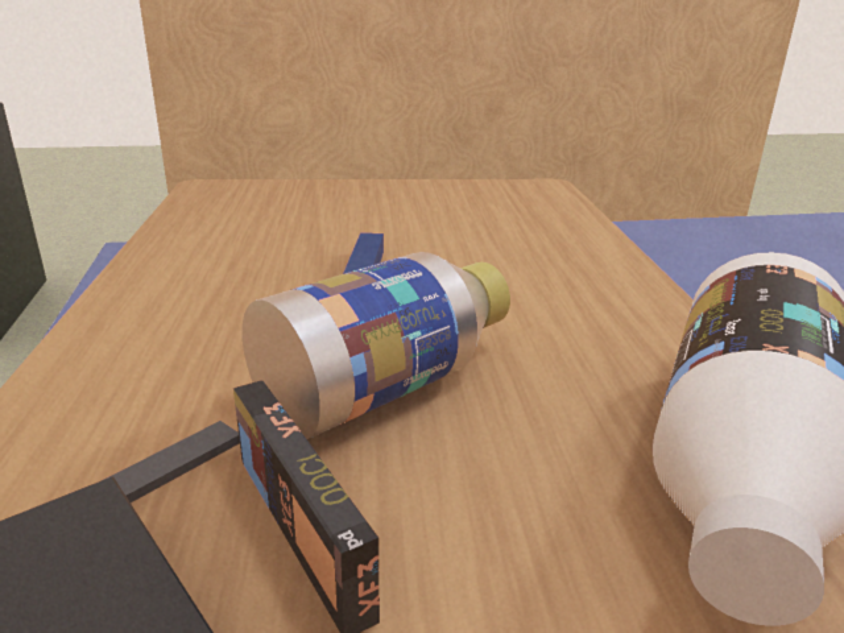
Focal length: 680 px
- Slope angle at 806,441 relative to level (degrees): 34
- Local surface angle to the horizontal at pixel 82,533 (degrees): 0
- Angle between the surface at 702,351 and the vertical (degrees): 43
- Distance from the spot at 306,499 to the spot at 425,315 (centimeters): 10
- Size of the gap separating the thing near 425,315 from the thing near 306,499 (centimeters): 1
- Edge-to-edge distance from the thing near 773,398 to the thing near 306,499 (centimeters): 8
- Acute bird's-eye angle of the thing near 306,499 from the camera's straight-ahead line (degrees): 32
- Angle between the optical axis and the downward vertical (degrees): 63
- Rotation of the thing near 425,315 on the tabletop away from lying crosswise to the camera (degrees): 41
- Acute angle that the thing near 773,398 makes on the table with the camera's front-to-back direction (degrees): 25
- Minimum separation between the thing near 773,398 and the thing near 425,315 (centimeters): 8
